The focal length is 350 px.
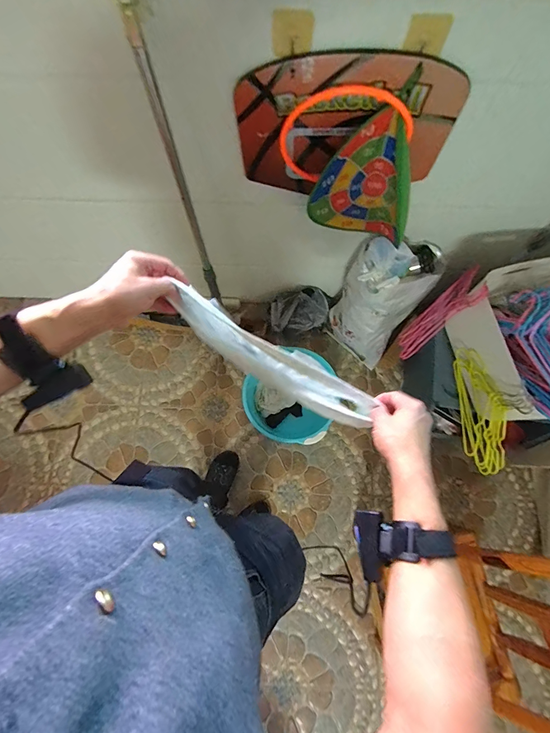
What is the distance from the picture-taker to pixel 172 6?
47.3 cm

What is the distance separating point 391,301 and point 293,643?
48.18 inches

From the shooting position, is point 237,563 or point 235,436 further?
point 235,436

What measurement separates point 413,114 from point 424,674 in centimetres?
79.9

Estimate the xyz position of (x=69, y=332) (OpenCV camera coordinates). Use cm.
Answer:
(-22.5, -3.7, 37.9)

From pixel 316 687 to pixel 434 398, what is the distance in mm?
1071

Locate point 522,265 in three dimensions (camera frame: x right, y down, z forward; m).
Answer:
(0.624, -0.254, 0.874)

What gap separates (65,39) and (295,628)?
1.657 metres

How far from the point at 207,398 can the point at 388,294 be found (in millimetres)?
807

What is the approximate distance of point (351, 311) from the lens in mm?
1100

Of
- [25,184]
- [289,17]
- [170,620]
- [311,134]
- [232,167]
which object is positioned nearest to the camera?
[170,620]

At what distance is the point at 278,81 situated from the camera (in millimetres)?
585

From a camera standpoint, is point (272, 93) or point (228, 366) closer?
point (272, 93)

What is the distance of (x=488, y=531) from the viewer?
1.343 meters

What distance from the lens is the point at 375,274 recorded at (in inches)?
37.79

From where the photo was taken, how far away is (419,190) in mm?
842

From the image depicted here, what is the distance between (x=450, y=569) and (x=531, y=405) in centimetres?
60.5

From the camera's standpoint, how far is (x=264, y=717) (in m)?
1.175

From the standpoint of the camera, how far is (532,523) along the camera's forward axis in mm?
1277

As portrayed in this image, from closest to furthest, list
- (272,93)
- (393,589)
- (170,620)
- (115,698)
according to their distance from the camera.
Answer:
(115,698) < (170,620) < (393,589) < (272,93)

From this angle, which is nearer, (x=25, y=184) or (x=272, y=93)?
(x=272, y=93)

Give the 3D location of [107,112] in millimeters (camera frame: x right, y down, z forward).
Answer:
(-340, -517, 705)

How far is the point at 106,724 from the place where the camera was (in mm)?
160
